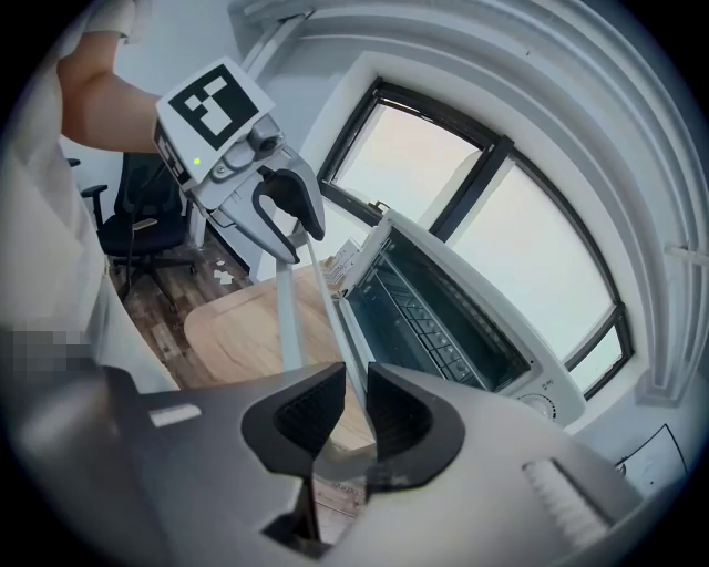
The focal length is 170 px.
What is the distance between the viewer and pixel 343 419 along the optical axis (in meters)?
0.23

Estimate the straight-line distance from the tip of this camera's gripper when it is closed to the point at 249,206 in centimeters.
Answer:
15.5

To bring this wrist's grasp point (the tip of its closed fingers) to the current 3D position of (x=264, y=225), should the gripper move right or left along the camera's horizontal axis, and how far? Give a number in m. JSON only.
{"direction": "left", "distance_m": 0.082}

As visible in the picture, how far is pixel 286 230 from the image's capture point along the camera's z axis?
47.59 inches

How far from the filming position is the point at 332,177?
111.0cm

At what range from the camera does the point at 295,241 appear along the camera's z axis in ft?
0.63

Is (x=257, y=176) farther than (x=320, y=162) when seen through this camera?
No

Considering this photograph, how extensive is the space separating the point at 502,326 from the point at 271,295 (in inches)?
15.82

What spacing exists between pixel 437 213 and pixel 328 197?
2.525 feet

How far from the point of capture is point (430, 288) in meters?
0.25

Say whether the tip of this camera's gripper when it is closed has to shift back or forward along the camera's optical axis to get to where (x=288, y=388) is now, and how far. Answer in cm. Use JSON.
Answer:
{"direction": "back", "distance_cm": 4.4}

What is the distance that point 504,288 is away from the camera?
3.037 feet

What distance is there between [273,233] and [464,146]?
1.26 m

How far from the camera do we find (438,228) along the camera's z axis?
0.95 metres

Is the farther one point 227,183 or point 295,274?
point 295,274

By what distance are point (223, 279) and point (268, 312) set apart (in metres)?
1.20

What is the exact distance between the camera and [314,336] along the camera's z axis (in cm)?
32.7

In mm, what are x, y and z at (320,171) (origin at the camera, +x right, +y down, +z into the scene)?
(-253, -789, 1051)

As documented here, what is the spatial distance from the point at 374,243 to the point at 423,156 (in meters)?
0.99

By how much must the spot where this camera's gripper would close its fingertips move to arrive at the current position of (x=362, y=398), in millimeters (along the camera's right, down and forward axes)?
(12, 30, -1)

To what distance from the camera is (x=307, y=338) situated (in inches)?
12.35

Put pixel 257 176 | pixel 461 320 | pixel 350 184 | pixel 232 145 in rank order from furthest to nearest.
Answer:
pixel 350 184 → pixel 461 320 → pixel 257 176 → pixel 232 145

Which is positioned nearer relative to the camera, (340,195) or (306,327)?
(306,327)

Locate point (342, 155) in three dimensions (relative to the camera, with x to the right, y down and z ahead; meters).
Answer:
(-0.095, -0.891, 1.014)

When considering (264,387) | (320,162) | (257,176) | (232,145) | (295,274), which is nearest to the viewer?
(264,387)

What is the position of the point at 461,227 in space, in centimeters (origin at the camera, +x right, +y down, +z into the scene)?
(65.3, -33.8, 91.5)

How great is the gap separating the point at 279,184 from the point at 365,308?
35.4 cm
